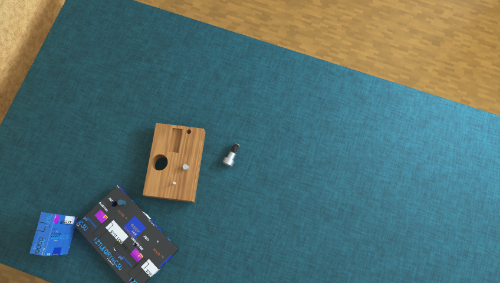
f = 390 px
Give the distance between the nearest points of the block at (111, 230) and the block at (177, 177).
2.5 centimetres.
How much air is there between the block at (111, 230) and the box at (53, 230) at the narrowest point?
0.7 centimetres.
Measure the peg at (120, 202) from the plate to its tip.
2.3 centimetres.
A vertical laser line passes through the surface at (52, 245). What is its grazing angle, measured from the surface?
0 degrees.
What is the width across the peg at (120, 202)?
1.1 centimetres.
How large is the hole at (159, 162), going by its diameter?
3.6 centimetres.
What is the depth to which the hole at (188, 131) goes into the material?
1.1 centimetres.
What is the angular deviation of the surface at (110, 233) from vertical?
90 degrees.
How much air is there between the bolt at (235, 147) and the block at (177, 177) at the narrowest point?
5.0 centimetres.
